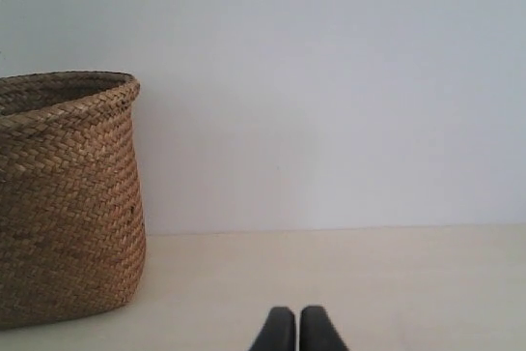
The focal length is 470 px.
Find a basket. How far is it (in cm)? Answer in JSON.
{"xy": [71, 242], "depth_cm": 47.8}
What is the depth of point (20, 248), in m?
0.463
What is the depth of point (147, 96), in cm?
61.6
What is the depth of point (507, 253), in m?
0.630
